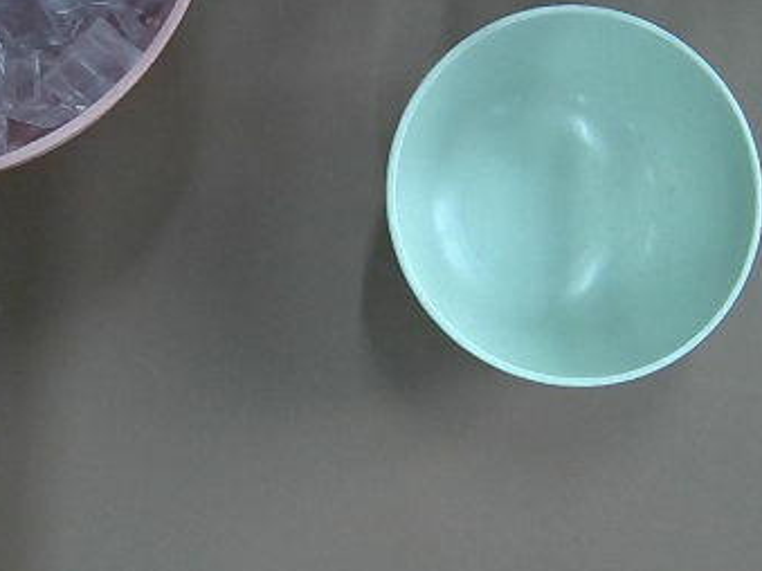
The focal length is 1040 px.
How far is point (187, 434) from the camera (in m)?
0.40
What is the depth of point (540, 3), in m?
0.42
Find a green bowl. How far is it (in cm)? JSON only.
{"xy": [572, 180], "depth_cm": 41.2}
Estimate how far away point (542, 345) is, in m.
0.39
